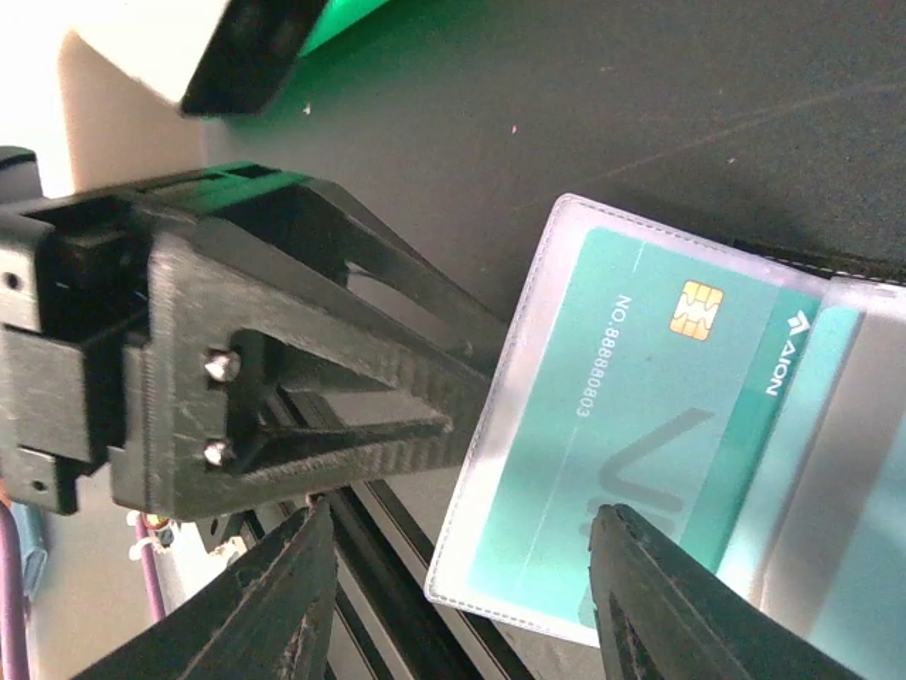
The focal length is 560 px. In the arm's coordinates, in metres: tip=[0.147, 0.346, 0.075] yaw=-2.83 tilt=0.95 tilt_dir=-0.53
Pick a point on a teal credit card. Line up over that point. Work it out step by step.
Teal credit card: at (671, 354)
Going straight down, the gripper lands at: (534, 524)
Gap right in the picture: about 0.025 m
Gap up in the picture: about 0.033 m
Picture right, in the arm's axes = (cos(yaw), sin(yaw)) = (cos(-2.83), sin(-2.83)) = (-0.952, -0.307)
Picture up, in the arm's axes = (-sin(yaw), cos(yaw)) = (0.307, -0.952)
Move = gap right * picture right + gap up * picture up = 0.025 * (-0.952, -0.307) + 0.033 * (0.307, -0.952) = (-0.014, -0.039) m
New position = tip + move = (0.147, 0.346) + (-0.014, -0.039) = (0.133, 0.307) m
Length of the move = sqrt((-0.014)^2 + (-0.039)^2) = 0.041 m
Lined up before moving (within 0.02 m)? 0.041 >= 0.02, so no
